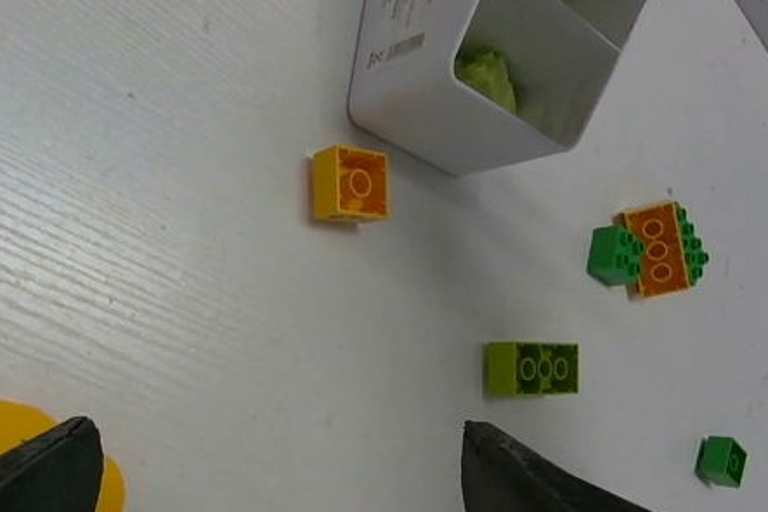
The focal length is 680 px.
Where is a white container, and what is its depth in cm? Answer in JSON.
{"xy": [552, 0], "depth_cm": 29.8}
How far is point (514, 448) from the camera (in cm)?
12.3
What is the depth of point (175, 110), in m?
0.292
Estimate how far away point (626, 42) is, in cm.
32.5
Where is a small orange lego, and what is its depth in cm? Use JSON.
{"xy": [347, 174], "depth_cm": 32.1}
